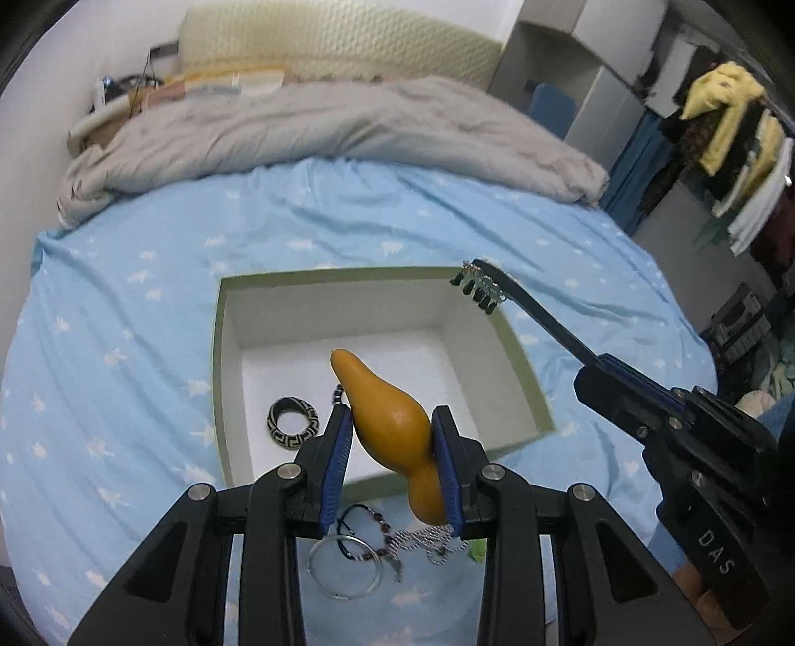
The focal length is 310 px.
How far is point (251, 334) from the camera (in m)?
0.29
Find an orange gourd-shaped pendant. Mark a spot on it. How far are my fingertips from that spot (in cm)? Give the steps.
Where the fingertips would meet: at (390, 414), depth ≈ 13.1 cm
Orange gourd-shaped pendant: at (388, 418), depth ≈ 11.0 cm
Ahead = object depth − fingertip depth = 11.0 − 13.1 = -2.1 cm
Right of the fingertips ≈ -0.1 cm
Down from the fingertips ≈ -0.4 cm
Total distance = √(ahead² + right² + down²) = √((-2.1)² + (-0.1)² + (-0.4)²) = 2.1 cm
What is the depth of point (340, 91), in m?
0.82
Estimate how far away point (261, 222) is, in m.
0.42
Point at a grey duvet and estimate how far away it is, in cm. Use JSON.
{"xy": [323, 129], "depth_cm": 52.5}
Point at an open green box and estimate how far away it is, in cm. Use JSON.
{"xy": [219, 348], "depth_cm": 19.6}
